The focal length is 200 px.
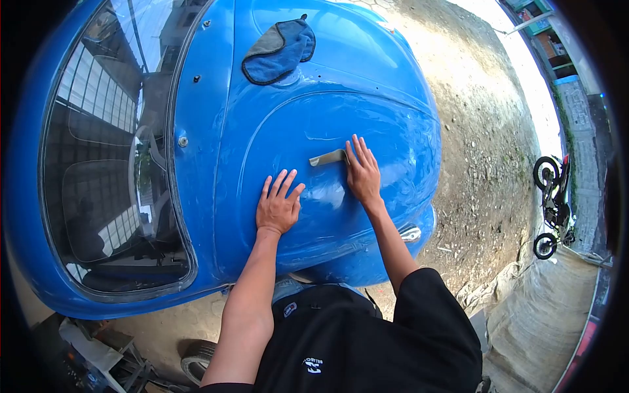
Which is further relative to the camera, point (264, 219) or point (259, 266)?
point (264, 219)

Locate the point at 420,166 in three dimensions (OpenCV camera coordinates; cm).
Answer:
(38.2, -13.6, 63.4)

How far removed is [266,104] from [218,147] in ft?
0.50

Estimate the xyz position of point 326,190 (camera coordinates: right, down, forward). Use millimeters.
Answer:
(35, -36, 515)

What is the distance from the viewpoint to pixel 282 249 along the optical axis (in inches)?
20.52

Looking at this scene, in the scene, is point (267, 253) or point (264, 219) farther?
point (264, 219)

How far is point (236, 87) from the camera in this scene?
40.1 centimetres

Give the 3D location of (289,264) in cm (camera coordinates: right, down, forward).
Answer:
(-6.6, 16.6, 54.1)

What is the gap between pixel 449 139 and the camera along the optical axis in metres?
1.51

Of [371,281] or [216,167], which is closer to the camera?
[216,167]

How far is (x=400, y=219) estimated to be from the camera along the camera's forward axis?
2.136 feet

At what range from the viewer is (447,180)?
1.54 meters

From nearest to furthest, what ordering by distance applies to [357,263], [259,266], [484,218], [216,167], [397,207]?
[259,266] → [216,167] → [397,207] → [357,263] → [484,218]

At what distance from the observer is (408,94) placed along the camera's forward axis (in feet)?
1.86

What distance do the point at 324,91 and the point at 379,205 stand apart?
1.070 ft

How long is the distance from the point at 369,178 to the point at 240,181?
307 millimetres

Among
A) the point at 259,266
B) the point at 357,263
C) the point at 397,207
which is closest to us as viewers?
the point at 259,266

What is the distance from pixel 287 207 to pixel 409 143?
0.45m

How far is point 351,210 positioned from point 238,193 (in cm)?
30.4

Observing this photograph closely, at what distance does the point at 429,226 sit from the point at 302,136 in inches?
29.51

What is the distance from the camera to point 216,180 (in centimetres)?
42.9

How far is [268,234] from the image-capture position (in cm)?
43.8

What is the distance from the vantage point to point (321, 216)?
0.53m
